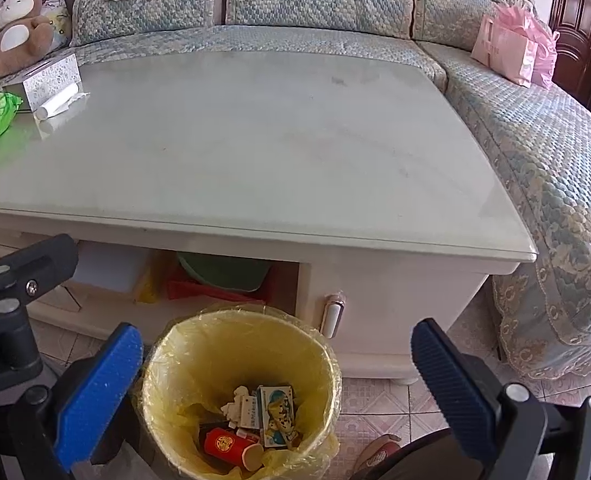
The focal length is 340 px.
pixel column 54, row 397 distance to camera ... 6.2cm
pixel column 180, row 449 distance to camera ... 35.8cm
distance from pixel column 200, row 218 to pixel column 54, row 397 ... 28.7cm
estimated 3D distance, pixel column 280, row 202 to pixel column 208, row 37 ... 117.1cm
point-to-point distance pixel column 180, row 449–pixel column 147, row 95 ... 62.2cm
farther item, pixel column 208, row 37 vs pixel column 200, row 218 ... pixel column 208, row 37
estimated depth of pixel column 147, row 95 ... 57.4cm
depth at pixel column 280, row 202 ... 35.8cm
